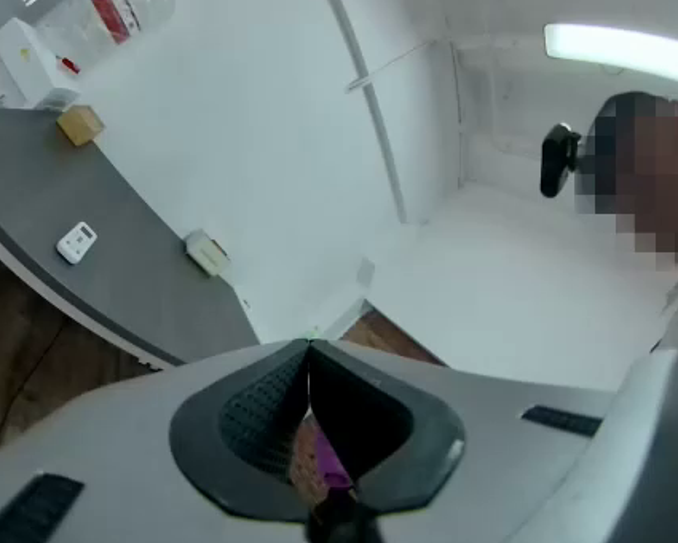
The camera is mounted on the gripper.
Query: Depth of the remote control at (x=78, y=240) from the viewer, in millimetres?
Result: 311 mm.
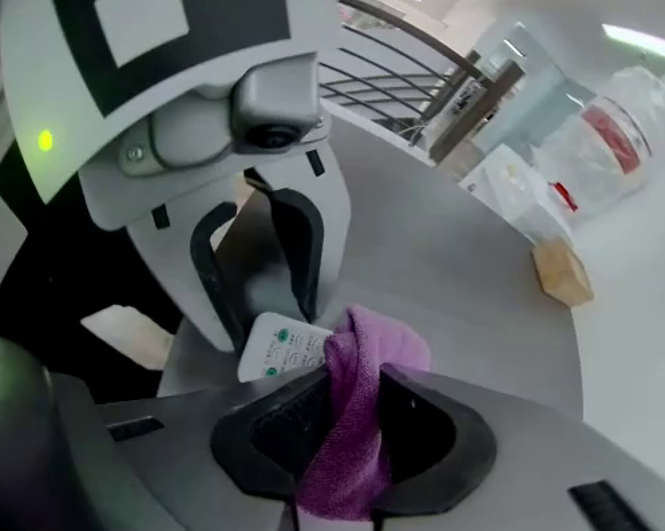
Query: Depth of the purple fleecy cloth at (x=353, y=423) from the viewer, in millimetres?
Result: 82 mm.
